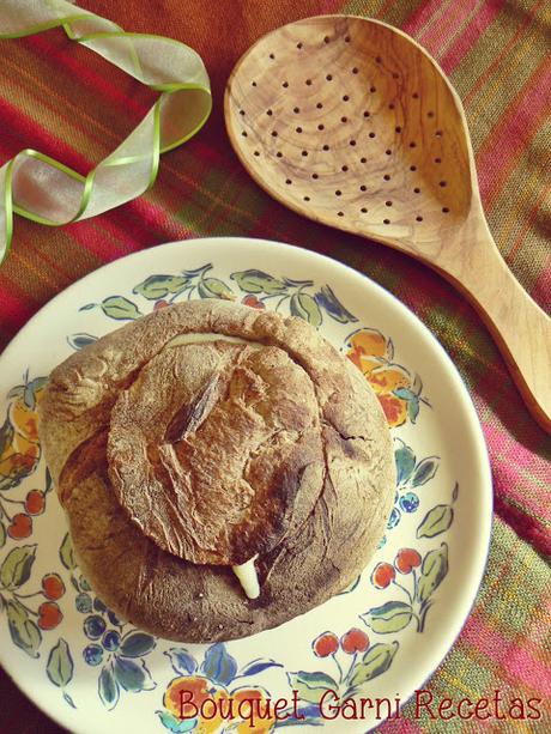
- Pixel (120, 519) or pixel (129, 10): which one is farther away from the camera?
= pixel (129, 10)
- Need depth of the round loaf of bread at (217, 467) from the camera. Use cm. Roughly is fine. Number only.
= 49
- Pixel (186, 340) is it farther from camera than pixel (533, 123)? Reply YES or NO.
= NO
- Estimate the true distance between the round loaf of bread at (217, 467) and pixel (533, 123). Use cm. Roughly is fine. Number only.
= 30
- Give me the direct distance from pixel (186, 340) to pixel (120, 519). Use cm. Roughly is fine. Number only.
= 8
